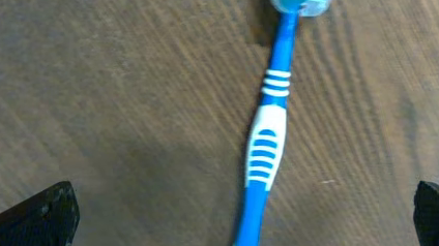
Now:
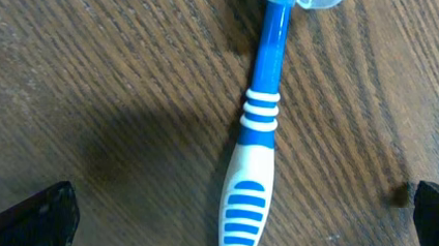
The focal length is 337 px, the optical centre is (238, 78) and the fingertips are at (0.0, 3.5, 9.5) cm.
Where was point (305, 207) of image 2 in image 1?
[307, 157]
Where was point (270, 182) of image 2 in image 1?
[283, 131]
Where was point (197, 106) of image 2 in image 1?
[233, 81]
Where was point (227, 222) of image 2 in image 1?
[251, 160]
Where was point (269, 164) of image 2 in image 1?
[283, 119]
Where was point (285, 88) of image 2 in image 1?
[293, 69]
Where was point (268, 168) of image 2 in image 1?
[282, 121]
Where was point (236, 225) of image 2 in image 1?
[257, 162]
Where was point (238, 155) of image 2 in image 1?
[260, 112]
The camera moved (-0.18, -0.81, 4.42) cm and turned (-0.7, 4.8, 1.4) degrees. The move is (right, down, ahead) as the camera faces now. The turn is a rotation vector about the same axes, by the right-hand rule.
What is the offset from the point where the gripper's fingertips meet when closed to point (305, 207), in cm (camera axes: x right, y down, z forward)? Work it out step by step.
Same point in image 1: (307, 157)
Lens distortion: small
With the camera's turn undone = (307, 157) rotated by (0.7, -4.8, -1.4) degrees = (280, 150)
Shift in y = 150 − 207 = -57 px
Pixels from centre = 150 − 78 = 72 px
Depth = (focal length × move down − pixels from centre × move ahead) / shift = (337 × (-0.81) − 72 × 4.42) / (-57) = (-272.97 − 318.24) / (-57) = -591.21 / (-57) = 10.4 cm
Right of the camera = (x − centre x) × depth / focal length = (305 − 238) × 10.4 / 337 = 2.1 cm
Down from the camera = (y − centre y) × depth / focal length = (207 − 78) × 10.4 / 337 = 4.0 cm
Offset = (right, down, depth) − fingertips = (2.1, 4.0, 10.4) − (0.0, 3.5, 9.5) = (2.1, 0.5, 0.9) cm
Is that point where the fingertips would close? maybe
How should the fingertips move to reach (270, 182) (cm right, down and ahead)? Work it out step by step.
Same point in image 1: (283, 131)
Lens distortion: small
With the camera's turn undone = (283, 131) rotated by (0.7, -4.8, -1.4) degrees = (256, 126)
Shift in y = 126 − 182 = -56 px
Pixels from centre = 126 − 78 = 48 px
Depth = (focal length × move down − pixels from centre × move ahead) / shift = (337 × (-0.81) − 48 × 4.42) / (-56) = (-272.97 − 212.16) / (-56) = -485.13 / (-56) = 8.7 cm
Right of the camera = (x − centre x) × depth / focal length = (270 − 238) × 8.7 / 337 = 0.8 cm
Down from the camera = (y − centre y) × depth / focal length = (182 − 78) × 8.7 / 337 = 2.7 cm
Offset = (right, down, depth) − fingertips = (0.8, 2.7, 8.7) − (0.0, 3.5, 9.5) = (0.8, -0.8, -0.8) cm
Is that point where the fingertips would close? maybe
